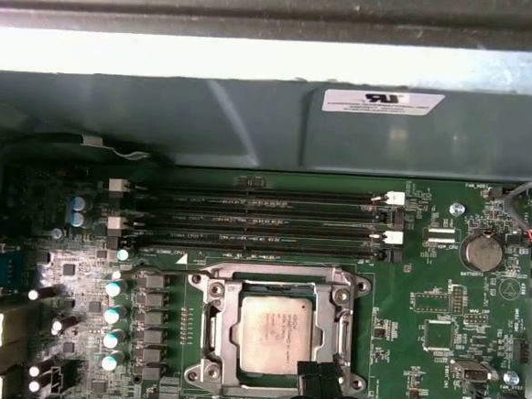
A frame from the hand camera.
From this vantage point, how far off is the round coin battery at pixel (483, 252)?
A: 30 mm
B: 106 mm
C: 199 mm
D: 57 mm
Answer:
C
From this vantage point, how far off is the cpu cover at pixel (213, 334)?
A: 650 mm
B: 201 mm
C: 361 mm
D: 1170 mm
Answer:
B
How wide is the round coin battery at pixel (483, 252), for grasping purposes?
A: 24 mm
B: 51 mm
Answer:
A
